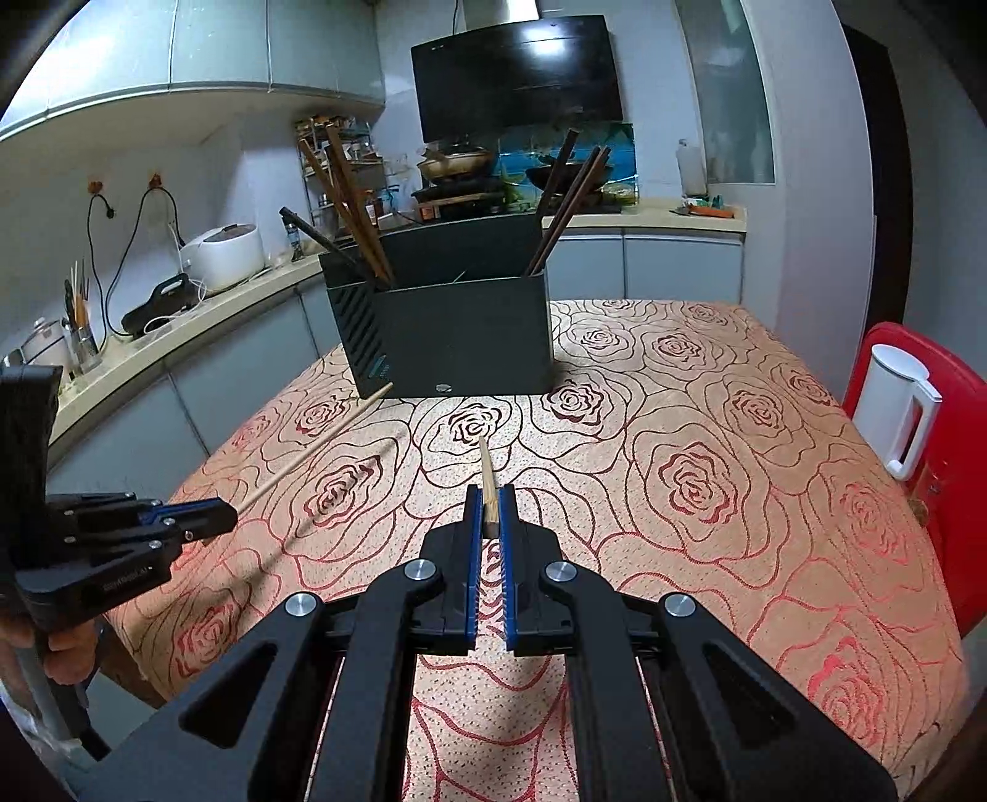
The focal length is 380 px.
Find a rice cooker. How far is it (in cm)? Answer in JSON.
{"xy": [221, 257], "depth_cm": 88.0}
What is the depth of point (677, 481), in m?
0.233
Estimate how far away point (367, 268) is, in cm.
31.6
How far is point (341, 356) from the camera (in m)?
0.525
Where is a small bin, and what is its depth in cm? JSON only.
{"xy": [464, 324], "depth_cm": 33.1}
